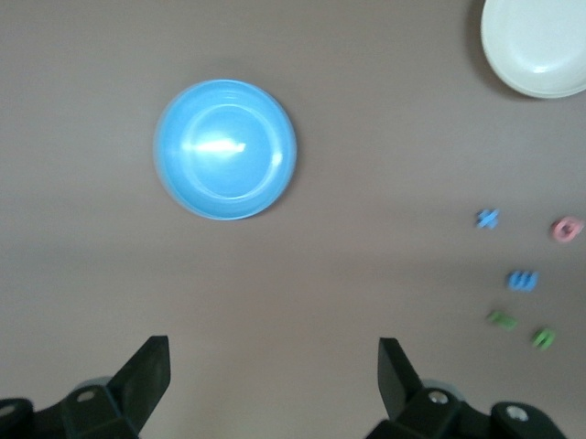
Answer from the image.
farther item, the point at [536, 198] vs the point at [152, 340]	The point at [536, 198]
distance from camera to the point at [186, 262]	562 millimeters
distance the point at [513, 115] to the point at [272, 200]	372 millimeters
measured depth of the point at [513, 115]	512 millimeters
